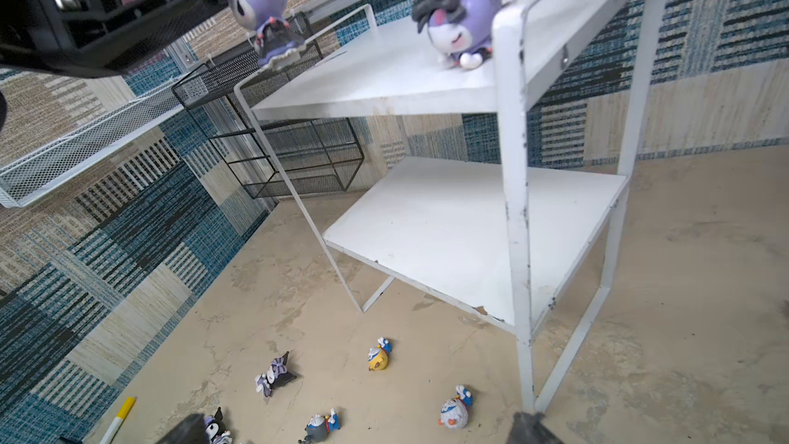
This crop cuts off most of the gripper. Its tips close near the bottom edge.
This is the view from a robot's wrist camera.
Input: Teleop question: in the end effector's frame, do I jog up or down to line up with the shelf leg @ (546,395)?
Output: Move the gripper down.
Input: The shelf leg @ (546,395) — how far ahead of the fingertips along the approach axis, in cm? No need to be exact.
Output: The shelf leg @ (546,395) is 18cm ahead.
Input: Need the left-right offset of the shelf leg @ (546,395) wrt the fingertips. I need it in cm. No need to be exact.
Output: It's 21cm right.
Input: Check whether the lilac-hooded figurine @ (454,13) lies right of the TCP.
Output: yes
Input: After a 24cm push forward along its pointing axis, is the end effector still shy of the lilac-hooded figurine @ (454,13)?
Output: no
